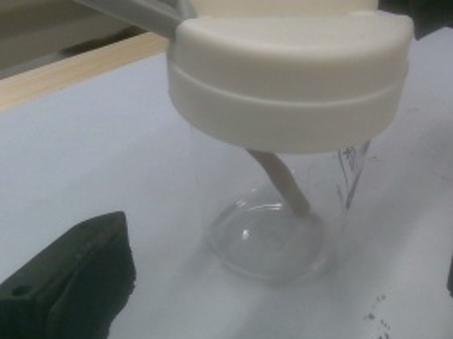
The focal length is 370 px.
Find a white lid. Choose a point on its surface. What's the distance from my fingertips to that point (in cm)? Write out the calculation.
Where the fingertips would meet: at (285, 229), depth ≈ 11.4 cm
White lid: at (286, 75), depth ≈ 9.6 cm
Ahead = object depth − fingertip depth = 9.6 − 11.4 = -1.8 cm
Right of the fingertips ≈ -0.1 cm
Down from the fingertips ≈ -4.1 cm
Distance = √(ahead² + right² + down²) = √((-1.8)² + (-0.1)² + (-4.1)²) = 4.5 cm
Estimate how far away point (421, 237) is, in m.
0.20
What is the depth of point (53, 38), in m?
1.31
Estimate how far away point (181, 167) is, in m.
0.24
